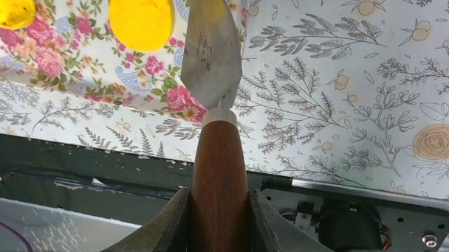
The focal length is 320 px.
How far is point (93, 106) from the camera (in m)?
0.362
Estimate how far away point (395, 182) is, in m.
0.326
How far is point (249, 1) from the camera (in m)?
0.263
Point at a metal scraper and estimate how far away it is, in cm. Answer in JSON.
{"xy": [212, 62], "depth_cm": 19.5}
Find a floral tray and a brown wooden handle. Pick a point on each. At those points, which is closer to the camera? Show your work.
Floral tray: at (64, 54), depth ≈ 32.9 cm
Brown wooden handle: at (218, 236), depth ≈ 11.0 cm
Comparison: 11.0 < 32.9
Answer: brown wooden handle
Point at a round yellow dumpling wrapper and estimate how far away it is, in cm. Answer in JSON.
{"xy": [140, 4], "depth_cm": 27.5}
